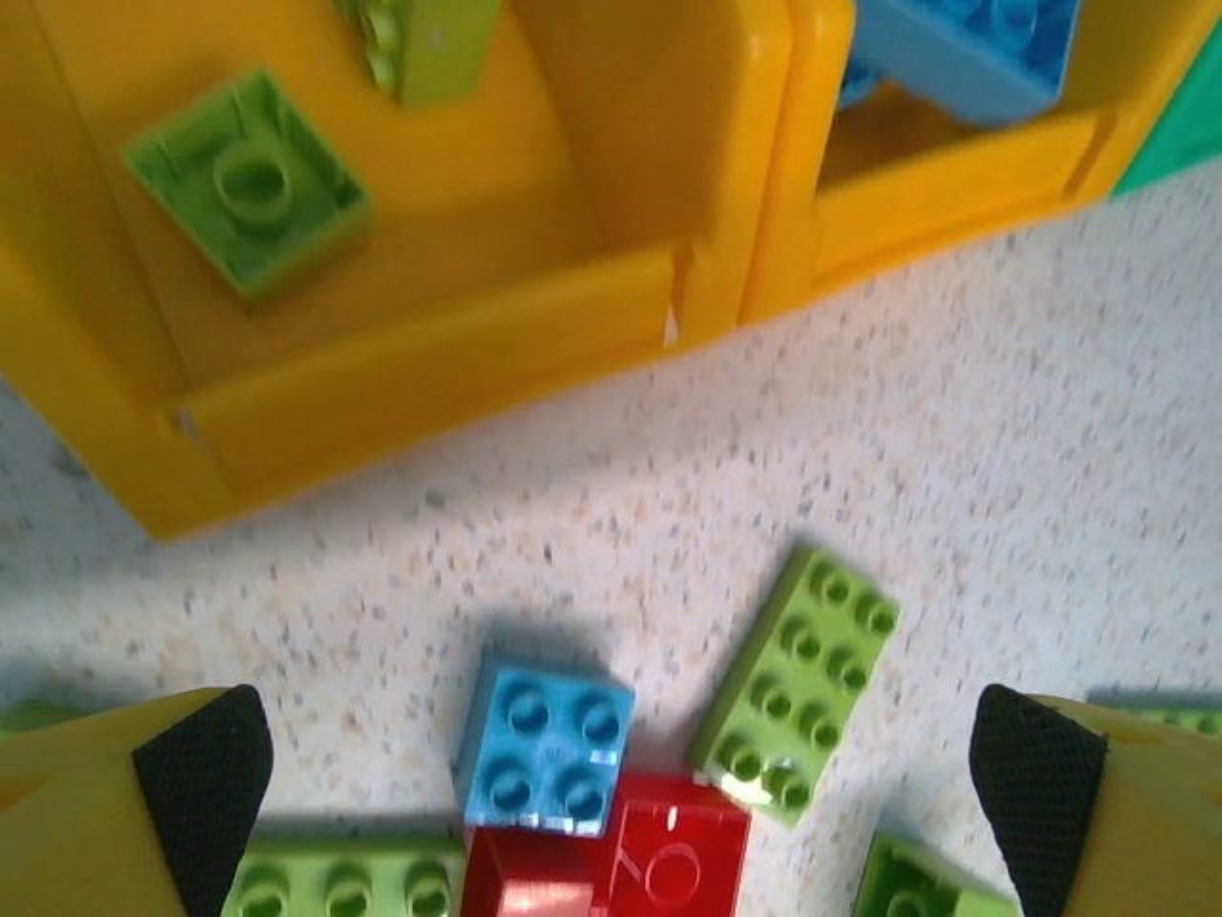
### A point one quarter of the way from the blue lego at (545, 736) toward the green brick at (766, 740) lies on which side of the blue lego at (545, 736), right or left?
right

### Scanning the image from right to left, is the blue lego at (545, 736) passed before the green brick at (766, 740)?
no

